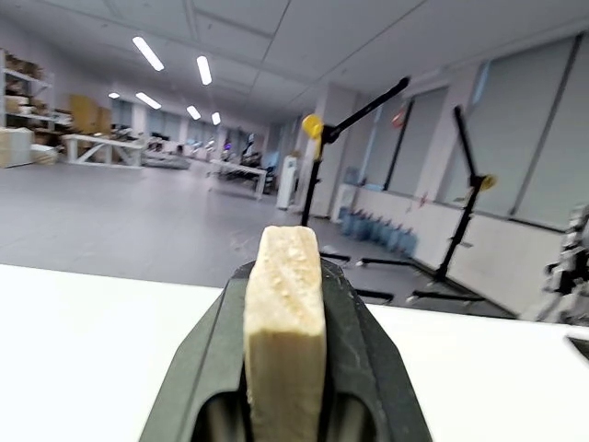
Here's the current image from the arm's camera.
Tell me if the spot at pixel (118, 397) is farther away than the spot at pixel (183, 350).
yes
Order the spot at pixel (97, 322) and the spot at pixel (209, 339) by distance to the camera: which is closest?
Comparing the spot at pixel (97, 322) with the spot at pixel (209, 339), the nearer to the camera is the spot at pixel (209, 339).
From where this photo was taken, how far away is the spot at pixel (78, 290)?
The camera is separated from the spot at pixel (78, 290) by 43.6cm.
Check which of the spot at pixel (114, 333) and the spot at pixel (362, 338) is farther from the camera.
Looking at the spot at pixel (114, 333) and the spot at pixel (362, 338), the one further back is the spot at pixel (114, 333).
